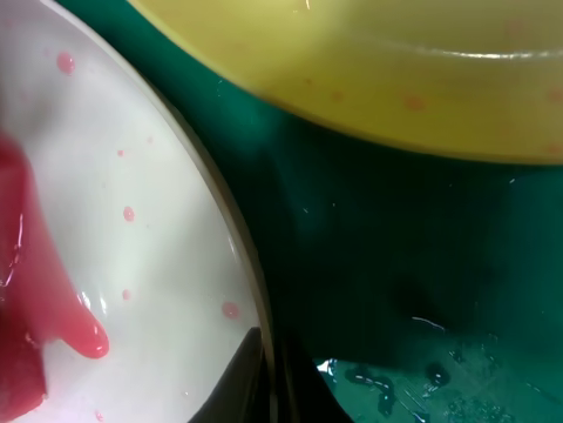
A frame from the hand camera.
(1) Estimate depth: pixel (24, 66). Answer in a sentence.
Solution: Pixel (24, 66) has a depth from the camera of 0.108 m.
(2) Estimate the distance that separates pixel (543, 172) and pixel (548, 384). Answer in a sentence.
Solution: The 3D distance between pixel (543, 172) and pixel (548, 384) comes to 0.047 m.
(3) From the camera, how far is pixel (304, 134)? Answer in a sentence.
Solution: Pixel (304, 134) appears at a camera distance of 0.088 m.
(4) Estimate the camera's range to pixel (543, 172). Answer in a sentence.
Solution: In camera coordinates, pixel (543, 172) has a depth of 0.076 m.
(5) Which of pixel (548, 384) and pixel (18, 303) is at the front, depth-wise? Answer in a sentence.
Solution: Out of pixel (548, 384) and pixel (18, 303), closest to the camera is pixel (548, 384).
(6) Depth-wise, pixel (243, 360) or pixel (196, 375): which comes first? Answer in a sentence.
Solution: Checking pixel (243, 360) against pixel (196, 375), the one with less depth is pixel (243, 360).
